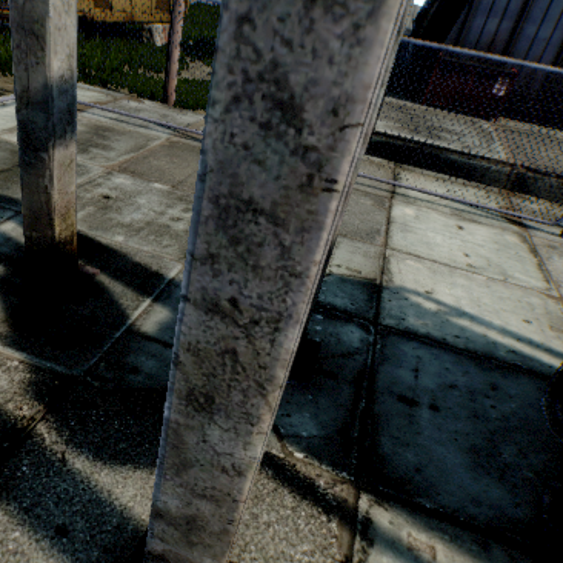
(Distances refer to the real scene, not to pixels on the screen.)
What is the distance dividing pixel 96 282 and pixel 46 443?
1877 mm

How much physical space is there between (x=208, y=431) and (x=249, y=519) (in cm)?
158

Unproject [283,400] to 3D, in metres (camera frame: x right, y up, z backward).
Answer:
(0.00, -0.88, -3.60)

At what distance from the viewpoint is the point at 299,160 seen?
1.00 m

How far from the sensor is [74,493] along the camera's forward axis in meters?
2.53

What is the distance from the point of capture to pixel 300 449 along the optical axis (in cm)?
323

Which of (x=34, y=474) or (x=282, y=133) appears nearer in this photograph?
(x=282, y=133)

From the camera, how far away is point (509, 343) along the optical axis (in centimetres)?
509

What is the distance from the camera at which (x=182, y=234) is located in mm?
5552

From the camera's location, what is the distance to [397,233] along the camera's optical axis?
703cm

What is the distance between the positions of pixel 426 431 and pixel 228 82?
331 cm

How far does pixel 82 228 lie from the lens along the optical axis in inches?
203

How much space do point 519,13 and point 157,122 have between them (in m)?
10.8

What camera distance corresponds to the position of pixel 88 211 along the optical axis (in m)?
5.53

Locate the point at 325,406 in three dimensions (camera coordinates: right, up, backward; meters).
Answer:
(0.30, -0.93, -3.65)

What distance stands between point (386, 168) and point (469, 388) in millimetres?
6348

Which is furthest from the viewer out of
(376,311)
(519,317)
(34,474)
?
(519,317)

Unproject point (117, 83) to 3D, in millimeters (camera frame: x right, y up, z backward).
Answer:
(-4052, 4812, -11916)

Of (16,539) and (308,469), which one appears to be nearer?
(16,539)

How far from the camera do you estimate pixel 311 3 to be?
880 mm

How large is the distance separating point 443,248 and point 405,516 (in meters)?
4.52

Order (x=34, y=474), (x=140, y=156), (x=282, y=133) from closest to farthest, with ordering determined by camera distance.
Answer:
(x=282, y=133) → (x=34, y=474) → (x=140, y=156)
